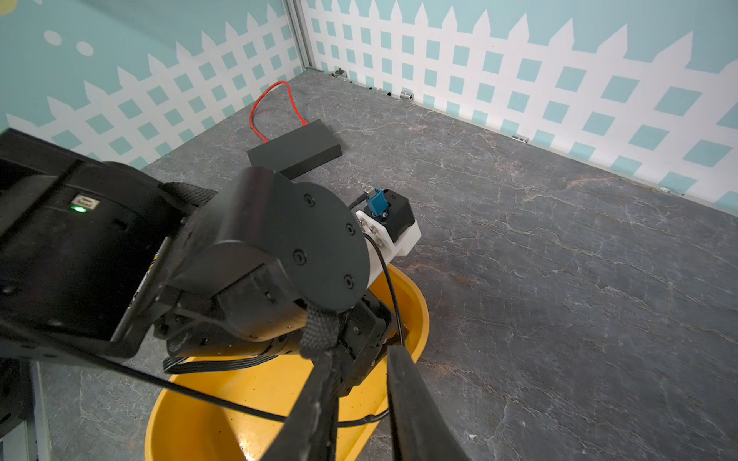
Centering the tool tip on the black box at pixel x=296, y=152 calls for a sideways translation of 129 millimetres to the left.
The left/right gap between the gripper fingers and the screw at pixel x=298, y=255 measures 27 millimetres to the left.
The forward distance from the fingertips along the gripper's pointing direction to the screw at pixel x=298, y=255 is 26 millimetres.
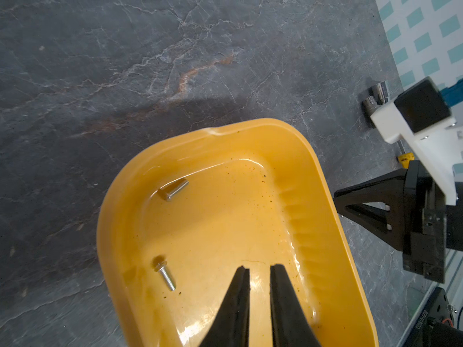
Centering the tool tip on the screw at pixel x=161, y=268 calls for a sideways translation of 77 millimetres to the left.
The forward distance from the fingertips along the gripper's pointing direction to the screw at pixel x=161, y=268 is 43 millimetres.
